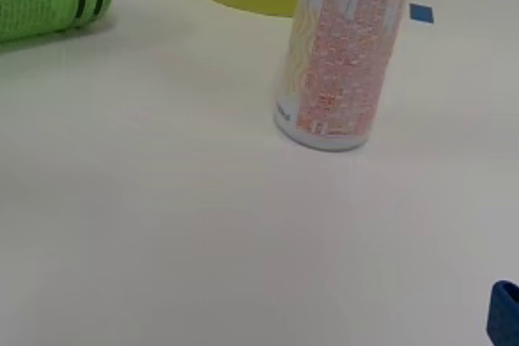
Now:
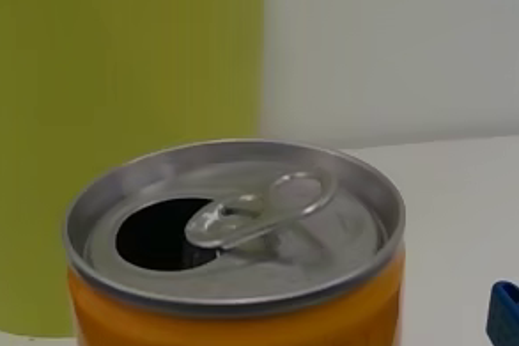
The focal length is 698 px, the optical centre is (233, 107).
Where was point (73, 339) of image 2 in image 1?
[251, 12]
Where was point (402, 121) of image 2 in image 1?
out of view
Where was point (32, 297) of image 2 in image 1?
out of view
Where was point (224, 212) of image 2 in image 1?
out of view
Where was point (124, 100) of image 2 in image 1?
out of view
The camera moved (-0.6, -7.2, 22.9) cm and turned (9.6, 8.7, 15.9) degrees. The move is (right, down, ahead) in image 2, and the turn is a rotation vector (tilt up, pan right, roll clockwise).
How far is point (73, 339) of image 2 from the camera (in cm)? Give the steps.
Same point in image 1: (251, 12)
Lens distortion: small
With the camera's turn undone = (251, 12) rotated by (-9.6, -8.7, -15.9) degrees = (135, 141)
Shift in y = 141 - 339 = -198 px
Pixels from centre = 141 - 107 = 34 px
Depth = (focal length * move down - pixels from centre * move ahead) / shift = (698 * (-7.2) - 34 * 22.9) / (-198) = (-5025.6 - 778.6) / (-198) = -5804.2 / (-198) = 29.3 cm
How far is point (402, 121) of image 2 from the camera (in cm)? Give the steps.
Same point in image 1: out of view, so can't triangulate
Depth ~ 46.7 cm
